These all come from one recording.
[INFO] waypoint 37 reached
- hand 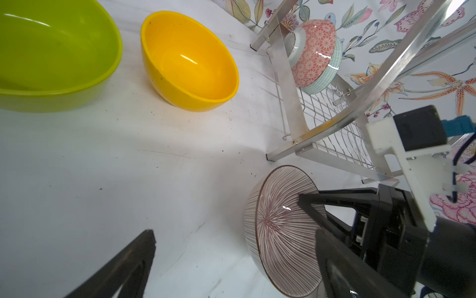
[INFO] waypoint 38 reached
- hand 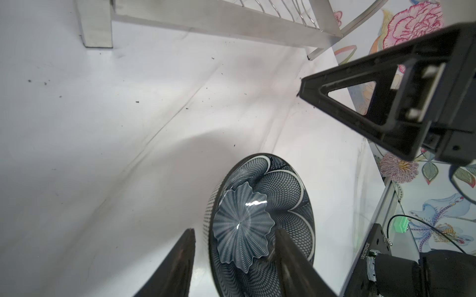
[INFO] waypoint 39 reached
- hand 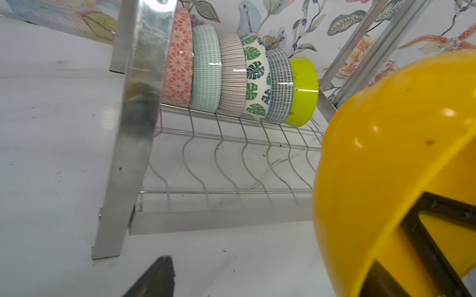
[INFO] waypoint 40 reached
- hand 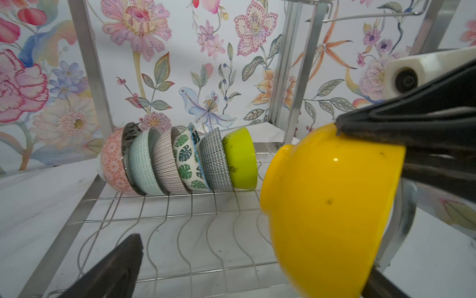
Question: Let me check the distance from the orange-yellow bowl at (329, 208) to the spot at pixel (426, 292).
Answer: 35.3cm

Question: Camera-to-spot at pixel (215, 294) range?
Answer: 24.6cm

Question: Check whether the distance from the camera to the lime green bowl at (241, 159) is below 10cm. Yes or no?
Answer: no

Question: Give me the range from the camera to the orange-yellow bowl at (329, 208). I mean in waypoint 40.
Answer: 7.3cm

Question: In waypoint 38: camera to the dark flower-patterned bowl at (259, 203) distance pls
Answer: 18.1cm

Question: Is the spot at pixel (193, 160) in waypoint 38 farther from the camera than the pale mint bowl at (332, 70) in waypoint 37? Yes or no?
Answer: no

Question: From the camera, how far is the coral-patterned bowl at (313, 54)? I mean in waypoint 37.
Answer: 29.2cm

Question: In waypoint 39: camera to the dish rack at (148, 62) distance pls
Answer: 14.7cm

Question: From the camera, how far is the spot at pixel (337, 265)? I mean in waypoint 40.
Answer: 7.0cm

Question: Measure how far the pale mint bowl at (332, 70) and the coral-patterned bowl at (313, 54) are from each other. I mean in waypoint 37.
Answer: 5.5cm

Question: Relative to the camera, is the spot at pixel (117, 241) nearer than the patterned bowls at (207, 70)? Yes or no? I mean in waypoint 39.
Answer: yes

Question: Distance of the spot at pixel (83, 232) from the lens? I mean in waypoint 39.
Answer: 24.5cm

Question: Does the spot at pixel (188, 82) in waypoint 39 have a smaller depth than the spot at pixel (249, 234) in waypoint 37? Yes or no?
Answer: no

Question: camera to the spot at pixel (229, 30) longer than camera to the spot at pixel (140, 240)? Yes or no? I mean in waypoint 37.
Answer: yes

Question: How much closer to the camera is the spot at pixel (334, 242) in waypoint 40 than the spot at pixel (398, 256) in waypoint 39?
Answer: 6.1cm

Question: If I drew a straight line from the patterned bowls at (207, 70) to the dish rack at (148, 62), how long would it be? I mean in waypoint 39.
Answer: 16.2cm

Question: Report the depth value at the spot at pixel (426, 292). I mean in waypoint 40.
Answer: 28.1cm

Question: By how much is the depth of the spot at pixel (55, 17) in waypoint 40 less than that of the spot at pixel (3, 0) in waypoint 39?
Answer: 6.2cm

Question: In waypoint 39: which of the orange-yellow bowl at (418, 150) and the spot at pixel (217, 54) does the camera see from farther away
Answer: the spot at pixel (217, 54)

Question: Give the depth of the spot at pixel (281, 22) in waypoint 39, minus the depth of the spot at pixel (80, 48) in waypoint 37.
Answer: 38.9cm

